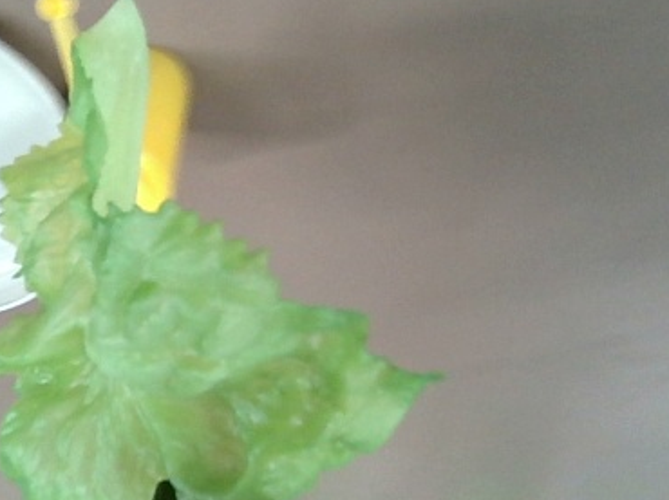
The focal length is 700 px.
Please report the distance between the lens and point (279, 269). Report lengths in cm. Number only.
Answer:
46.2
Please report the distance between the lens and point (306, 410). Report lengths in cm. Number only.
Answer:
14.3
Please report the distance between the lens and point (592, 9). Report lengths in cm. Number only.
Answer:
40.0
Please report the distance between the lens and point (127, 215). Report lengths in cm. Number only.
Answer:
14.5
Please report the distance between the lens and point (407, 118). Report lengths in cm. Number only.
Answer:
41.8
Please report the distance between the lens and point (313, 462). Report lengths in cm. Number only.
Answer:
13.9
